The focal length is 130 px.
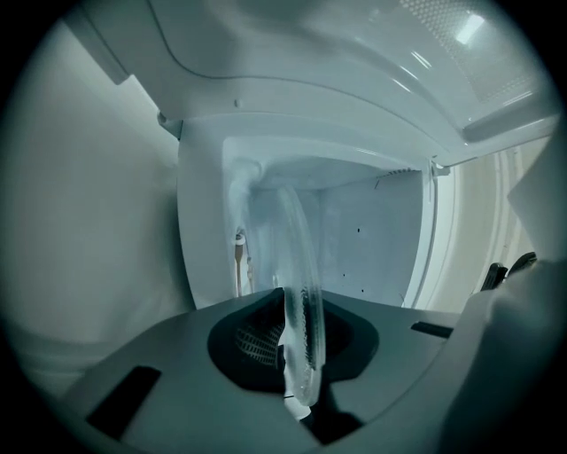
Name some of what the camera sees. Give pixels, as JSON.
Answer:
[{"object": "turntable plate", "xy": [299, 285]}]

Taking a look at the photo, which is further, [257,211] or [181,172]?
[257,211]

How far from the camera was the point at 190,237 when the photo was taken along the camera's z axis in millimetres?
72

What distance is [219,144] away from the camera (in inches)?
3.27

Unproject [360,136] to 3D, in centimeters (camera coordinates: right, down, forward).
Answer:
(5.3, -6.2, 7.8)

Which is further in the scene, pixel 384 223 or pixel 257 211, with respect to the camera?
pixel 257 211

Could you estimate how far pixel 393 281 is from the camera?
130 millimetres

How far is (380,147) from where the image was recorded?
0.085m

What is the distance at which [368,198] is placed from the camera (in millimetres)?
177

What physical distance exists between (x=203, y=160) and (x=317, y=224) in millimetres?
287

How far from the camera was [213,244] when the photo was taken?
0.076 metres

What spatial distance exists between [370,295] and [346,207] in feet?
0.507

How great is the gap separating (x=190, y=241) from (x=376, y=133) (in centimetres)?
14.4

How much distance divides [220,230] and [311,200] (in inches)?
9.97

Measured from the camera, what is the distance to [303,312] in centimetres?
8.1

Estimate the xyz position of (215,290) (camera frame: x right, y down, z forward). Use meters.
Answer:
(-0.047, 0.044, 0.079)

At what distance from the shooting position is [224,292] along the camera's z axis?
8.6cm

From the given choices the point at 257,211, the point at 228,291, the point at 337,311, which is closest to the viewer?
the point at 337,311
